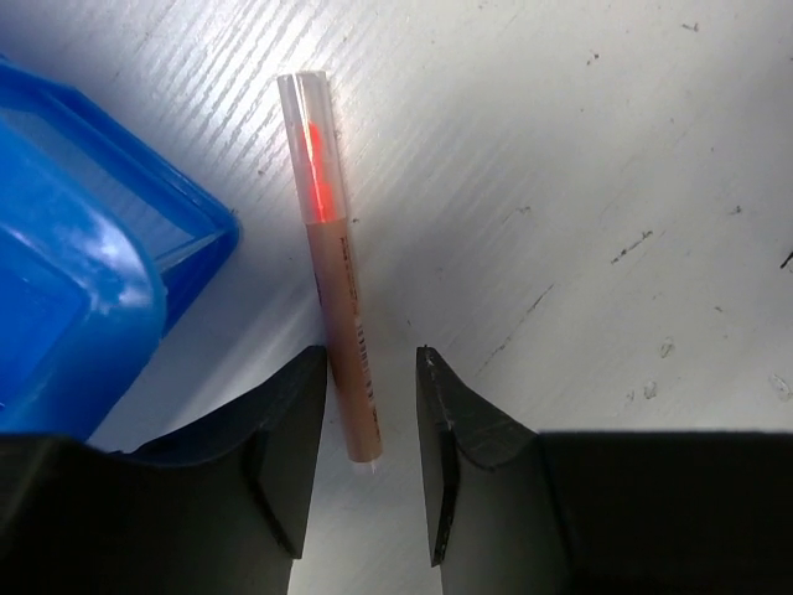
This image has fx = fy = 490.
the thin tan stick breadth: 0.012 m
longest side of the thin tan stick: 0.118 m
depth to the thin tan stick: 0.143 m
